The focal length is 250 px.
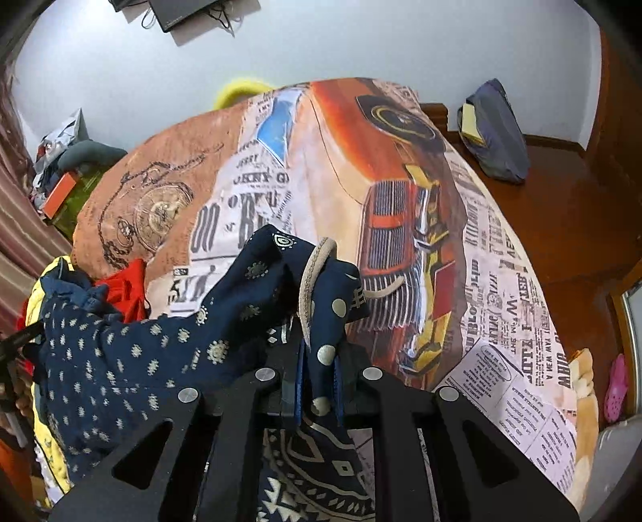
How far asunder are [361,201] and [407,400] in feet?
0.73

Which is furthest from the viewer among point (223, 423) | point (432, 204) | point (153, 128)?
point (153, 128)

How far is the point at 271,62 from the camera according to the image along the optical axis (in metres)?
0.78

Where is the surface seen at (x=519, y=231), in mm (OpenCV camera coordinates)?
(777, -128, 689)

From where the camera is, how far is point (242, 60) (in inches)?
29.67

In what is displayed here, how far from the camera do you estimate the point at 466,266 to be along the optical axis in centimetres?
20.0

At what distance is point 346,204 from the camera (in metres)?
0.26

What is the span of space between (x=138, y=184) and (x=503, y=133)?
1.24 meters

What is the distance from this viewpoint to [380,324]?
189 mm

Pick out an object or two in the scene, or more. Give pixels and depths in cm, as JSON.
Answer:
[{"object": "bed", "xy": [502, 281], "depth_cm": 18.1}, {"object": "dark blue dotted cloth", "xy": [132, 361], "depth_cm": 13.7}]

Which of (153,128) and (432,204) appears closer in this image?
(432,204)

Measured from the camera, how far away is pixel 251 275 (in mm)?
136

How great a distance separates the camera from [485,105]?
67.9cm

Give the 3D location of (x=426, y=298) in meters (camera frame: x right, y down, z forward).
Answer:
(0.096, 0.029, 0.194)

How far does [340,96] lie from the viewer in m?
0.33

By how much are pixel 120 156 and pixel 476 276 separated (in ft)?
5.66

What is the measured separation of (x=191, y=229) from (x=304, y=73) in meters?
0.97

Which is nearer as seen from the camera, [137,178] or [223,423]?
[223,423]
